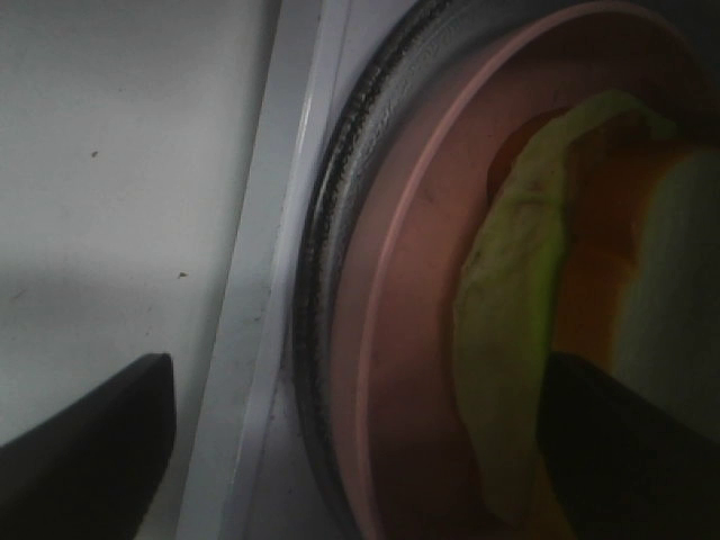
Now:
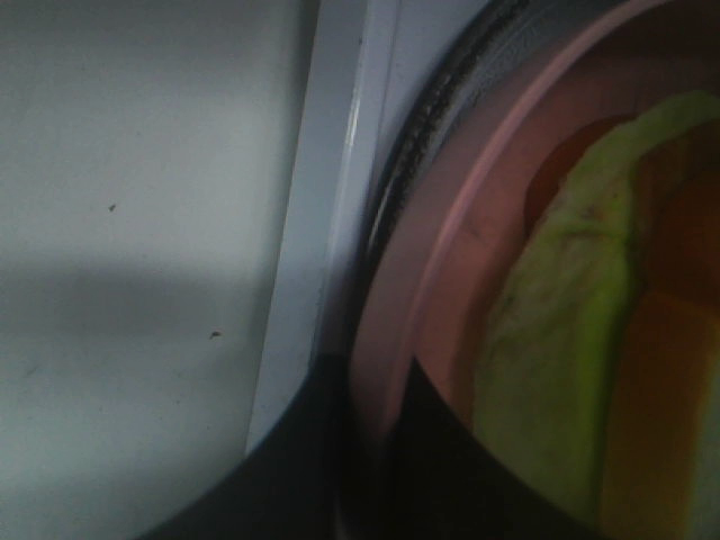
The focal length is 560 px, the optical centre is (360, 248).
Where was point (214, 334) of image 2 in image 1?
[181, 275]
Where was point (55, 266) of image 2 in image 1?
[43, 203]
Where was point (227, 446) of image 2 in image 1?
[191, 374]
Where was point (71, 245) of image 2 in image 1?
[58, 186]
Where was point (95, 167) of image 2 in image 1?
[81, 117]
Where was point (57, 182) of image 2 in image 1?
[47, 129]
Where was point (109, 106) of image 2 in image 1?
[95, 64]
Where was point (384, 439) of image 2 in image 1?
on the gripper
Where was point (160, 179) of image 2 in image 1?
[138, 132]
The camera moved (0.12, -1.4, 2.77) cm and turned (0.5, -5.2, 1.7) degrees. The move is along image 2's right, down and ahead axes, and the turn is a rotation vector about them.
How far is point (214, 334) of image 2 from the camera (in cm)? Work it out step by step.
Same point in image 1: (181, 275)
Lens distortion: small
Without the rotation = (181, 275) rotated by (-0.5, 5.2, -1.7) degrees = (236, 284)
Disparity in y = 284 − 334 = -50 px
Pixels from centre = 284 − 248 = 36 px
Depth = (focal length × move down − pixels from centre × move ahead) ÷ disparity = (560 × (-1.4) − 36 × 2.77) ÷ (-50) = (-784 − 99.72) ÷ (-50) = -883.72 ÷ (-50) = 17.7 cm
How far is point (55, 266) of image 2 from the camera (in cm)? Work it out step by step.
Same point in image 1: (43, 203)
Lens distortion: small
Without the rotation = (43, 203) rotated by (-0.5, 5.2, -1.7) degrees = (106, 218)
Disparity in x = 106 − 55 = 51 px
Pixels from centre = 106 − 360 = -254 px
Depth = (focal length × move right − pixels from centre × move ahead) ÷ disparity = (560 × 0.12 − (-254) × 2.77) ÷ 51 = (67.2 − (-703.58)) ÷ 51 = 770.78 ÷ 51 = 15.1 cm
